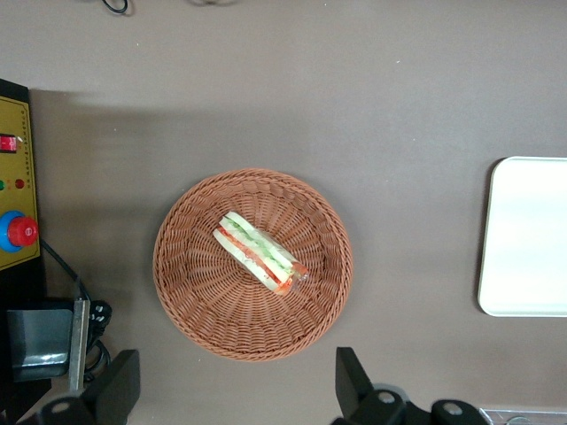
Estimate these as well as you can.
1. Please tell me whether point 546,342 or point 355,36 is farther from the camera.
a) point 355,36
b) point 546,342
b)
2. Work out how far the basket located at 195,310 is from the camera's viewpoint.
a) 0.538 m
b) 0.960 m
a)
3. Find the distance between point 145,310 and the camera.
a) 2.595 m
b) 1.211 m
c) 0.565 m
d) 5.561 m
c)
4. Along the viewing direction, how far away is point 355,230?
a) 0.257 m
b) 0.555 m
b)
